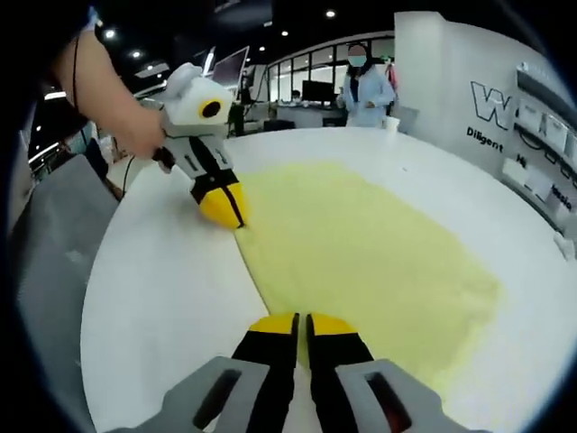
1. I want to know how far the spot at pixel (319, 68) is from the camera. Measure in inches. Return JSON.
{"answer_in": 141.7}
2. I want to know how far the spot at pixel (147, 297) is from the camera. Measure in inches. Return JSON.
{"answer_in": 4.9}
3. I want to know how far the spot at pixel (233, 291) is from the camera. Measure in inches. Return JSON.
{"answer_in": 5.5}
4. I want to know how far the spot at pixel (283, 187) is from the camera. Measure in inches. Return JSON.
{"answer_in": 10.7}
